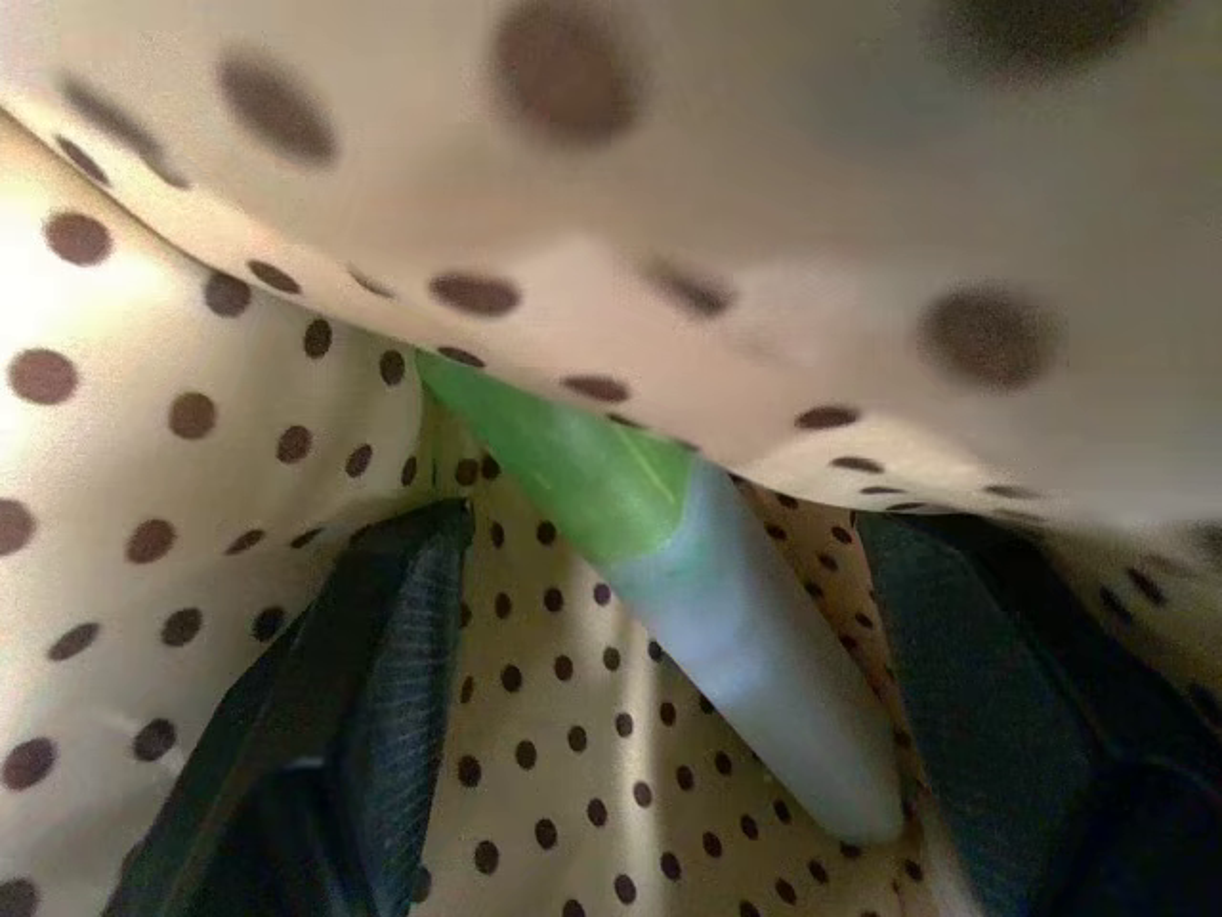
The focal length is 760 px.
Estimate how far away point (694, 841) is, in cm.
11.7
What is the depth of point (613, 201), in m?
0.048
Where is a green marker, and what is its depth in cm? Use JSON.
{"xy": [669, 574], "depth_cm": 9.4}
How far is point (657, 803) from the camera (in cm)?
11.5
